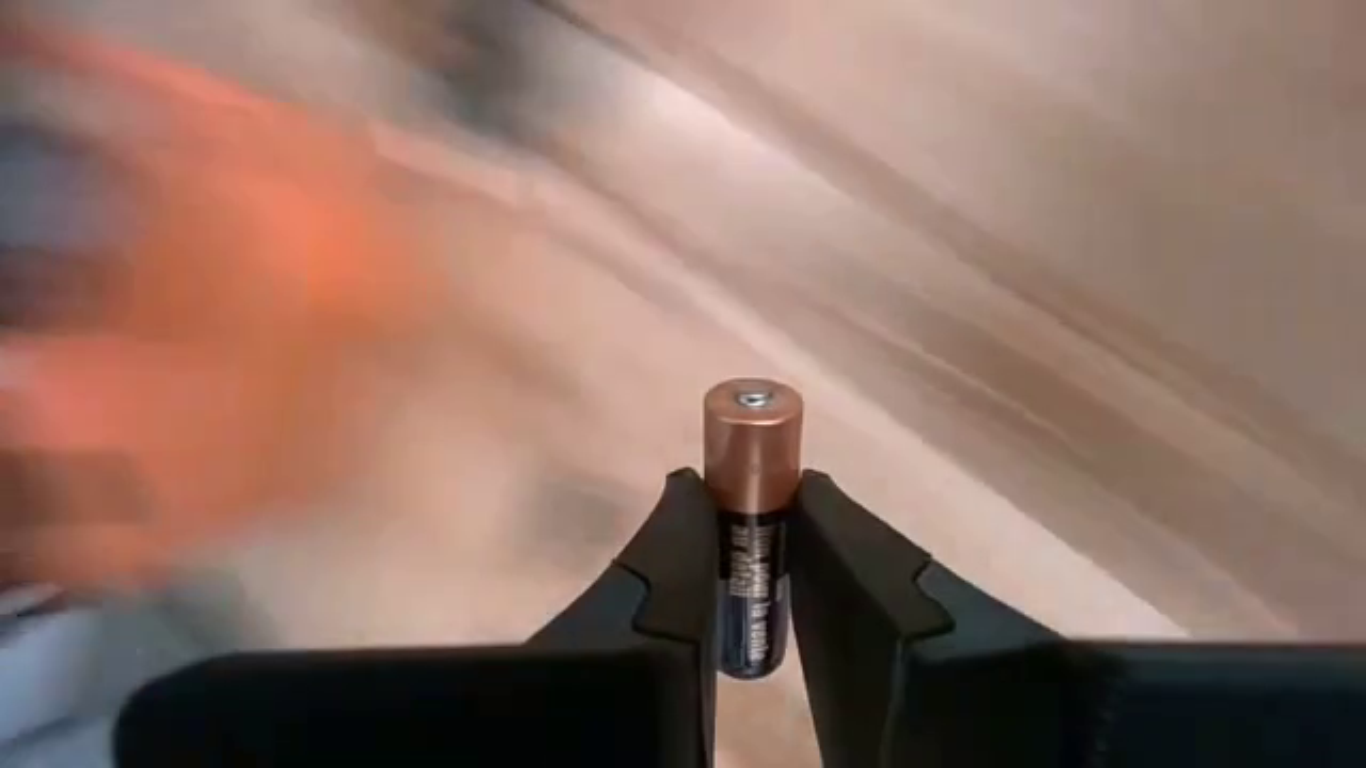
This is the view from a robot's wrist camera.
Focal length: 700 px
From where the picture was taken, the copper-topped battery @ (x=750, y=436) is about 9 cm away.
